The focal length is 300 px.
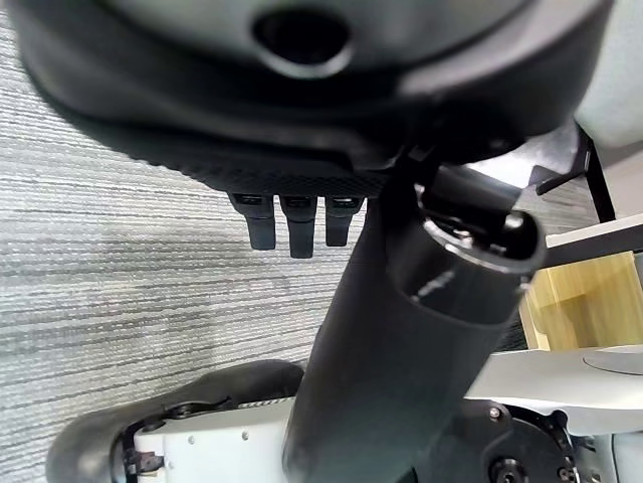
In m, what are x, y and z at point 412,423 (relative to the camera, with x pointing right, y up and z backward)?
(0.021, -0.046, -0.082)

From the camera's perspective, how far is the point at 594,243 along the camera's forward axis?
301mm

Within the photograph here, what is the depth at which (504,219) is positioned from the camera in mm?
63

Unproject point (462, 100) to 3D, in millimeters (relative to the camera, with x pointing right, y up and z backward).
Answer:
(20, 24, -48)

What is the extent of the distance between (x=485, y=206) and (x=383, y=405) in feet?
0.182

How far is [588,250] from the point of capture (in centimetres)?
30.5

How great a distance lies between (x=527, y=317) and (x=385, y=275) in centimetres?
39.4

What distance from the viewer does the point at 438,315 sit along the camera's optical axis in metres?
0.062

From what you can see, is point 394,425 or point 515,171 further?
point 394,425

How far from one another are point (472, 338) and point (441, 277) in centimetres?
1.7

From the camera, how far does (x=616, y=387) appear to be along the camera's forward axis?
123 mm

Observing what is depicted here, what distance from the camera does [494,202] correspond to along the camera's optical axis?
61 mm

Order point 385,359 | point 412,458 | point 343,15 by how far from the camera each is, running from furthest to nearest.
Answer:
1. point 412,458
2. point 385,359
3. point 343,15

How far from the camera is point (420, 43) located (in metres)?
0.042

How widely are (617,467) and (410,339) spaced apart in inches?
4.61

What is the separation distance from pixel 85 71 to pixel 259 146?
0.026 m

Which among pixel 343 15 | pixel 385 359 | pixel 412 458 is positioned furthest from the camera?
pixel 412 458

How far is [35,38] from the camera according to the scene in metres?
0.040

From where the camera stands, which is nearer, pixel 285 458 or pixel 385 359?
pixel 385 359

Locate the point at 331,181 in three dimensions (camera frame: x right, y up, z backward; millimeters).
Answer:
(-1, 17, -70)

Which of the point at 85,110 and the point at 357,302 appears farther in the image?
the point at 357,302

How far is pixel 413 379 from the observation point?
73 mm

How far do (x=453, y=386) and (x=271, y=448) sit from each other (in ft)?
0.401
